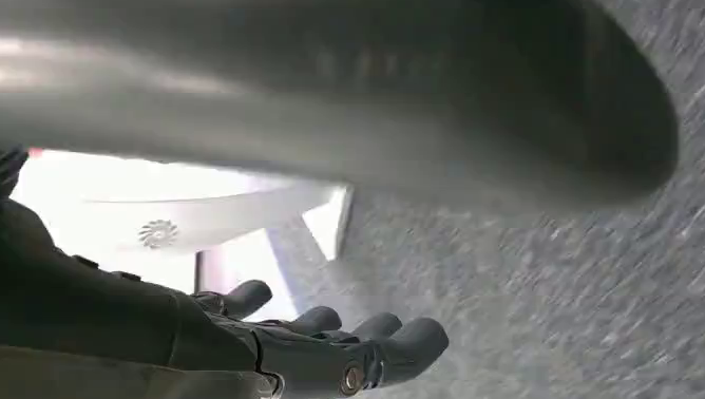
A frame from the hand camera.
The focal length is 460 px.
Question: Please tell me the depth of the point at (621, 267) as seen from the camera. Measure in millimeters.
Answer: Roughly 655 millimeters from the viewpoint.

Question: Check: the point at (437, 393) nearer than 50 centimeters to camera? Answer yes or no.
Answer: No

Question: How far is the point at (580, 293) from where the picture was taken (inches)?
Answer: The point at (580, 293) sits about 27.8 inches away.

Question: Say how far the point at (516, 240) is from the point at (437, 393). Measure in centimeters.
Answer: About 44.0 centimeters, straight-line.

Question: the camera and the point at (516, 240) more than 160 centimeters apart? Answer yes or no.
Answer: No

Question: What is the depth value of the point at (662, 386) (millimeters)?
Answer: Close to 620 millimeters.

